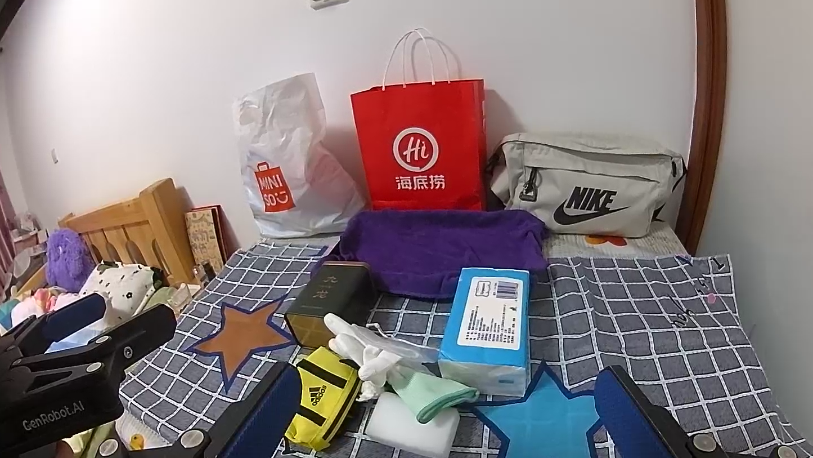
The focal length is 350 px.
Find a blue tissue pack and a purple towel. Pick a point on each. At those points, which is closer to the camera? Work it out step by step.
Blue tissue pack: at (484, 351), depth ~ 33.7 cm
Purple towel: at (414, 252), depth ~ 59.1 cm
Depths: 33.7 < 59.1
Closer to the camera: blue tissue pack
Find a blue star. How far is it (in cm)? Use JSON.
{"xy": [546, 428], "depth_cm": 30.9}
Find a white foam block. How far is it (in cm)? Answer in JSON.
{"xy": [392, 425], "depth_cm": 29.9}
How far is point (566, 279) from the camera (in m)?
0.500
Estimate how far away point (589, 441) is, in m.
0.286
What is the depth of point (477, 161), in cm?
60.4
